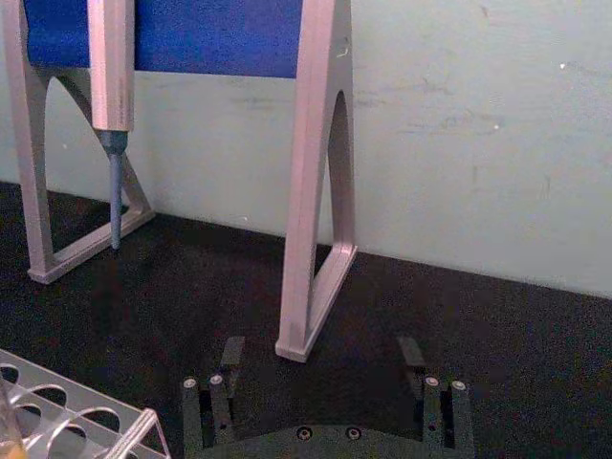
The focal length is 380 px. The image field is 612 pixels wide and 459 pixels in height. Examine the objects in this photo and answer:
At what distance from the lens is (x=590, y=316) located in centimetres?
33.7

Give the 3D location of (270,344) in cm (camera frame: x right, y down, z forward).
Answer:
(-2.8, 9.6, 31.5)

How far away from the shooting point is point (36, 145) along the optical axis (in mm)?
351

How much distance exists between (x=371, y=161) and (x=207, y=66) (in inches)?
7.44

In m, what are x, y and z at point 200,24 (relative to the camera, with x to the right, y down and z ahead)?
(-0.073, -0.145, 0.264)

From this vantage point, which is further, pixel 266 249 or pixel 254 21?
pixel 266 249

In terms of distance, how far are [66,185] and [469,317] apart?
23.21 inches

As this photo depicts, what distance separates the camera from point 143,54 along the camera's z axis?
11.22 inches

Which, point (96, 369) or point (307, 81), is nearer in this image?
point (307, 81)

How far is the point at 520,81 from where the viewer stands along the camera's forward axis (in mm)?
315

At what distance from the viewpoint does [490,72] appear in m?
0.319

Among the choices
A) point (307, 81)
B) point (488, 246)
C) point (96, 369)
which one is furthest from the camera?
point (488, 246)

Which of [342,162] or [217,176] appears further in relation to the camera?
[217,176]

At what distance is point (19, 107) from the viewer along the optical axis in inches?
13.33

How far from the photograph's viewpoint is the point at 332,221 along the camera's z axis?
16.61 inches

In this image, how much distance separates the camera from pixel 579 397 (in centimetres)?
26.8

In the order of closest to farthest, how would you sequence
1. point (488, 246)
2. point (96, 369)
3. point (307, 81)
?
point (307, 81) < point (96, 369) < point (488, 246)

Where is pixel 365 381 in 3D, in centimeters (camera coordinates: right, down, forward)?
(4.7, 11.4, 28.3)

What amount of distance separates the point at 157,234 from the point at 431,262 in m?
0.332

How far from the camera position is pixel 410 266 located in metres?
0.406

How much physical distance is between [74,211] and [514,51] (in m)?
0.558

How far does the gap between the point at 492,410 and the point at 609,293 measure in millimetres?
209

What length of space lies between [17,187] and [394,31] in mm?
620
